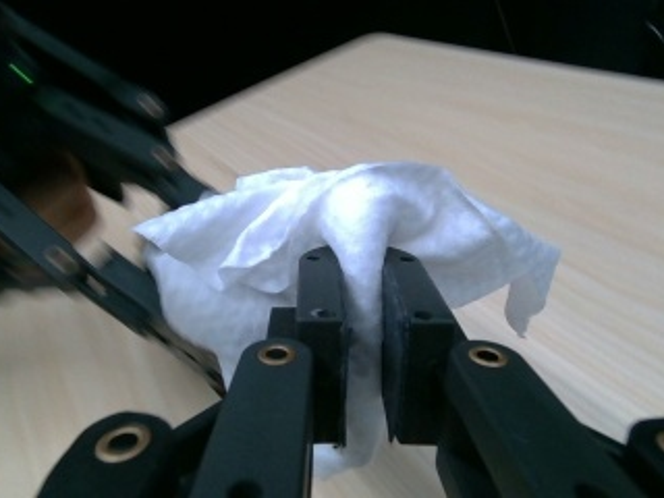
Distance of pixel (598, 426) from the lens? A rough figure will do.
19 cm.
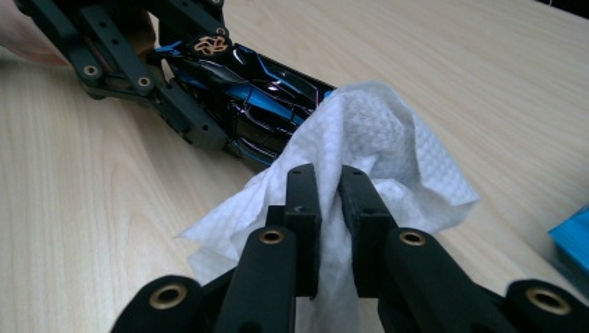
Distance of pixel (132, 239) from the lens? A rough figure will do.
16 cm.
